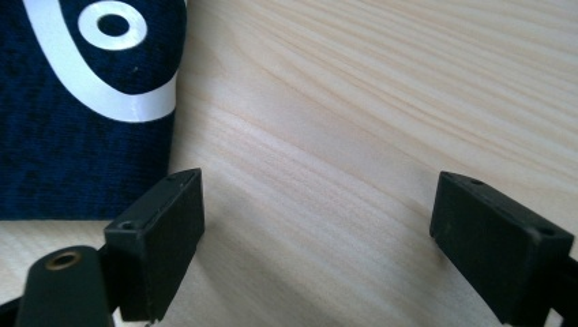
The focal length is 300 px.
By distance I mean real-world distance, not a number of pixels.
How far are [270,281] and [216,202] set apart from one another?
0.03 meters

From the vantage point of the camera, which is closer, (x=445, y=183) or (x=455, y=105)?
(x=445, y=183)

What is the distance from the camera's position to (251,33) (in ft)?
0.48

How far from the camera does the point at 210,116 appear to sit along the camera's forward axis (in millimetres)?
125

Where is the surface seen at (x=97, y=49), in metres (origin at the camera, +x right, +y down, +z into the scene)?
(-0.077, -0.046, 0.118)

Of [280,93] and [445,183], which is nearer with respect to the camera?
[445,183]

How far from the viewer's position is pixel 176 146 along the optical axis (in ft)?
0.39

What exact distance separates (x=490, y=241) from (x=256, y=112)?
0.303 feet

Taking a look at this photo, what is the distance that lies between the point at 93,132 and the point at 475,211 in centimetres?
12.5

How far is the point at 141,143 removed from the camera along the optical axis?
0.11m

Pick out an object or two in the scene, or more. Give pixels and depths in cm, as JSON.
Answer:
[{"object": "pale wood bench", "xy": [382, 102], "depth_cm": 12.7}]

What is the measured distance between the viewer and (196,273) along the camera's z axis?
0.10 m

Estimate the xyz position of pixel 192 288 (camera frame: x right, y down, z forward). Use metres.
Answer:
(-0.031, 0.041, 0.096)

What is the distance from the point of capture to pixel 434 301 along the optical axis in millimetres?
94

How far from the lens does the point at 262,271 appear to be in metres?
0.10

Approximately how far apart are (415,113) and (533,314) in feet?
0.27

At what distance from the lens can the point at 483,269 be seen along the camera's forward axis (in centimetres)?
6.9
